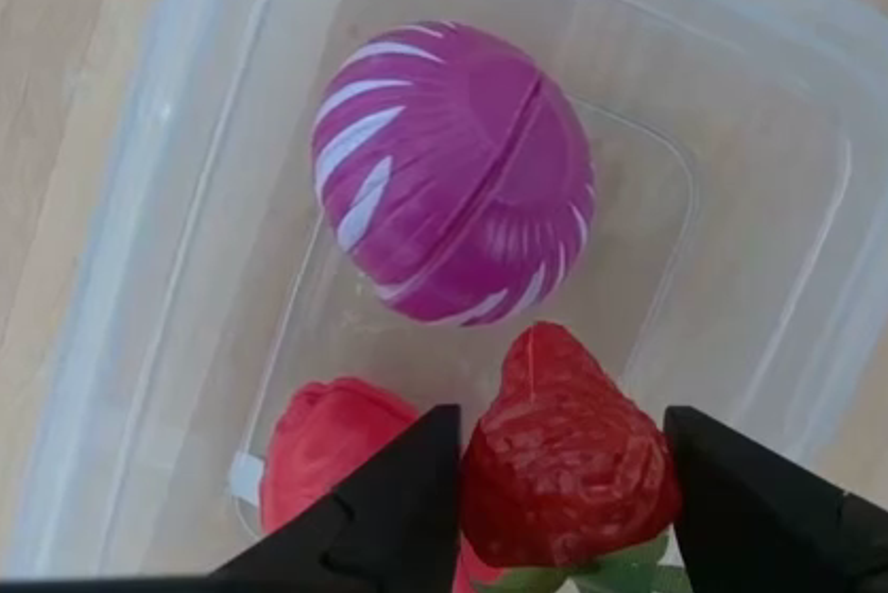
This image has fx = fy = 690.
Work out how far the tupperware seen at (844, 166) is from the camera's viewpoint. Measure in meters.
0.157

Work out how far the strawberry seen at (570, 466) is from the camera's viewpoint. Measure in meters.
0.089

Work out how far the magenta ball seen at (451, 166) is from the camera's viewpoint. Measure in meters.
0.113

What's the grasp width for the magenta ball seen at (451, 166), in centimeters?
4.8

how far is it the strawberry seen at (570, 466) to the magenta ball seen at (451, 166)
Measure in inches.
2.1

